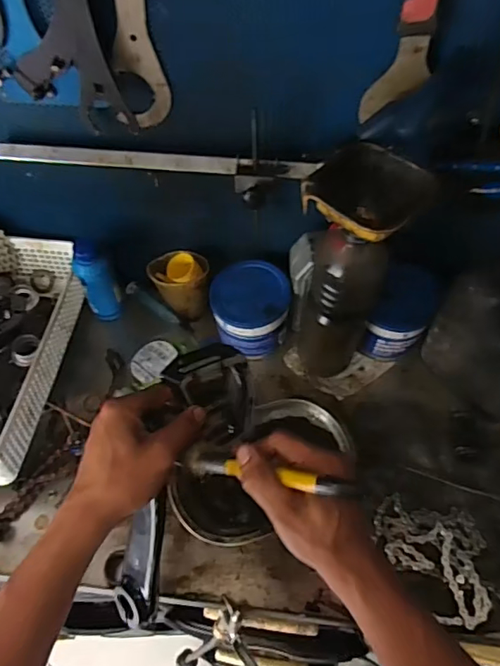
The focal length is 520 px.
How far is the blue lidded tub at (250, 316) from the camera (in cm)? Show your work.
Edges: (250, 260), (250, 359)
Physical size ≈ 13.5 cm
Size in pixels = 359 - 260 = 99 px
Depth = focal length * physical size / size in pixels = 520 * 13.5 / 99 = 70.9 cm
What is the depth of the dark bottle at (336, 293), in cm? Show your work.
Edges: (343, 230), (312, 377)
Physical size ≈ 17.9 cm
Size in pixels = sqrt((343 - 312)^2 + (377 - 230)^2) = 150 px
Depth = focal length * physical size / size in pixels = 520 * 17.9 / 150 = 62.1 cm
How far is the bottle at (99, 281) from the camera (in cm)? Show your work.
Edges: (79, 241), (115, 319)
Physical size ≈ 12.0 cm
Size in pixels = sqrt((115 - 79)^2 + (319 - 241)^2) = 86 px
Depth = focal length * physical size / size in pixels = 520 * 12.0 / 86 = 72.6 cm
